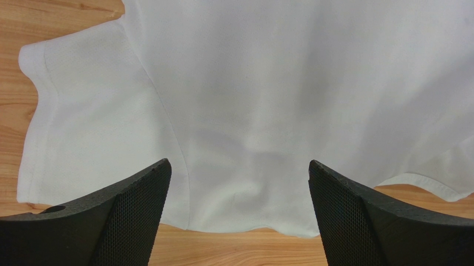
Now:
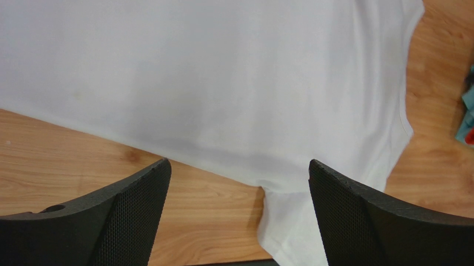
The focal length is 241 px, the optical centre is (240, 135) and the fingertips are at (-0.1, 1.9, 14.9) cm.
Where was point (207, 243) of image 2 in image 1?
[261, 260]
